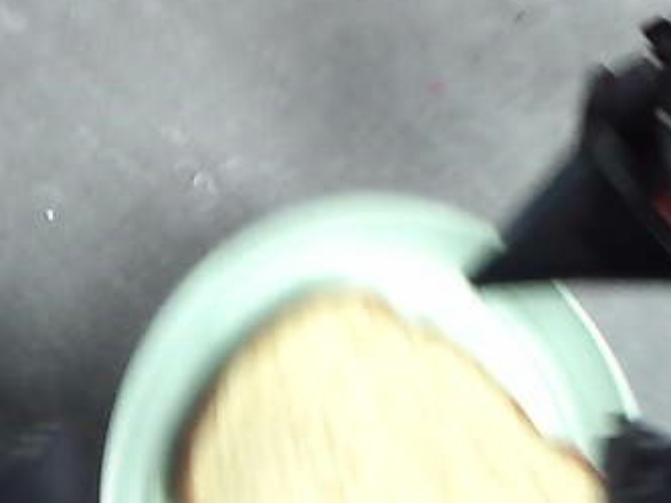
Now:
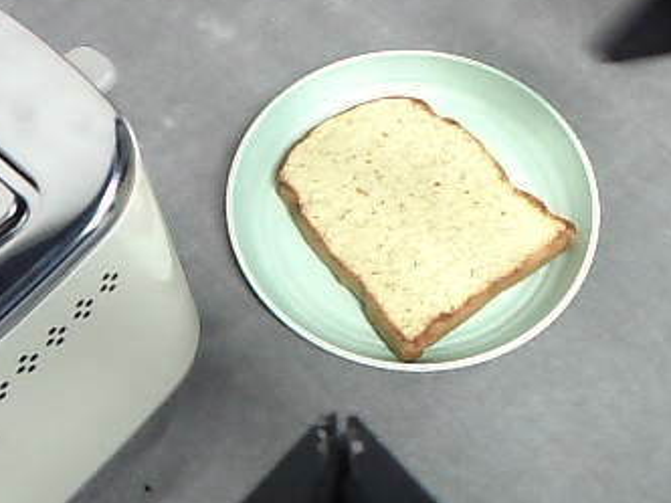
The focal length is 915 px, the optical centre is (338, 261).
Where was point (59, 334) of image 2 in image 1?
out of view
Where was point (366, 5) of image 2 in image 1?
[182, 8]
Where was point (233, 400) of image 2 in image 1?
hidden
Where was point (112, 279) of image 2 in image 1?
out of view
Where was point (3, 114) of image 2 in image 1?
out of view
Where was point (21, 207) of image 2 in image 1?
out of view
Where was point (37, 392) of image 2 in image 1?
out of view
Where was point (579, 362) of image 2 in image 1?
hidden
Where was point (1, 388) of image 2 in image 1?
out of view
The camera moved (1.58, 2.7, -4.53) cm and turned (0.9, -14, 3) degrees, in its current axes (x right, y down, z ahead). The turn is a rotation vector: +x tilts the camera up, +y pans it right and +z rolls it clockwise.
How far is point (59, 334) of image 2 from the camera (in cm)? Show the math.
Match in image 1: out of view, so can't triangulate
Depth ≈ 32.8 cm
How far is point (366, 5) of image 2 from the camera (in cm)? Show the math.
Match in image 1: (182, 8)
Lens distortion: small
Without the rotation = (182, 8) rotated by (-0.9, 14, -3) degrees = (395, 29)
Parallax in x = 395 − 366 = 29 px
Pixels from centre = 395 − 338 = 57 px
Depth = (focal length × move right − pixels from centre × move ahead) ÷ parallax = (915 × 1.58 − 57 × (-4.53)) ÷ 29 = (1445.7 − (-258.21)) ÷ 29 = 1703.91 ÷ 29 = 58.8 cm
